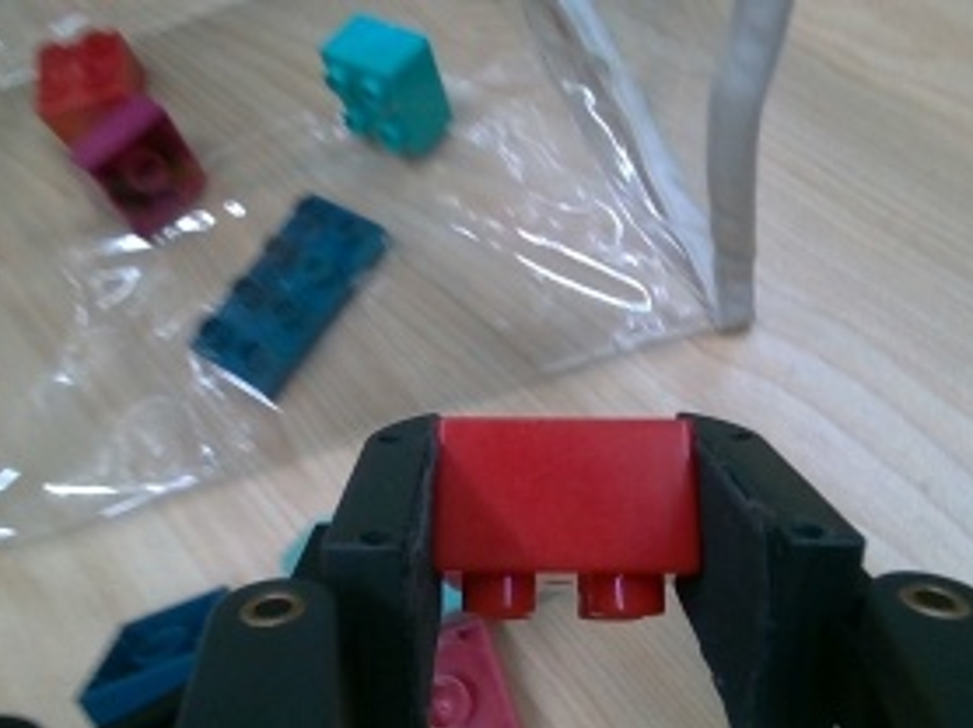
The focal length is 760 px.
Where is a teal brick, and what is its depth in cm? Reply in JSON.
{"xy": [386, 85], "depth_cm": 22.8}
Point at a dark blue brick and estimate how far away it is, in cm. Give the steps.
Position in the image: (267, 323)
Edges: (230, 372), (348, 216)
Size in the image = √((348 − 230)² + (372 − 216)²) = 196 px
Real size ≈ 6.0 cm
Distance = focal length × real size ÷ size in the image = 760 × 6.0 ÷ 196 = 23.3 cm
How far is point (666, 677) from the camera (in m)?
0.186
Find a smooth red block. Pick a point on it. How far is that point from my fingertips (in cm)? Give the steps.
Where the fingertips would meet: pixel (556, 464), depth ≈ 11.2 cm
Smooth red block: pixel (134, 152), depth ≈ 23.7 cm
Ahead = object depth − fingertip depth = 23.7 − 11.2 = 12.5 cm
Right of the fingertips ≈ -12.2 cm
Down from the fingertips ≈ -9.0 cm
Total distance = √(ahead² + right² + down²) = √(12.5² + (-12.2)² + (-9.0)²) = 19.6 cm
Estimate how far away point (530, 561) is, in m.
0.093
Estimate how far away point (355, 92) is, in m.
0.238
